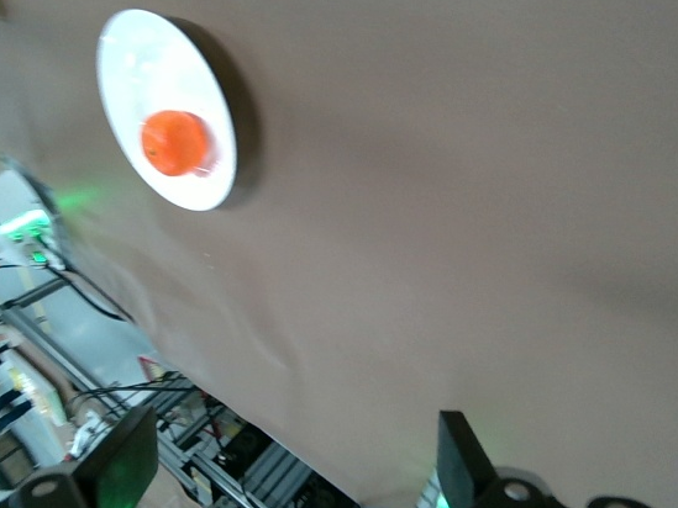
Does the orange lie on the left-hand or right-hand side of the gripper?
Left.
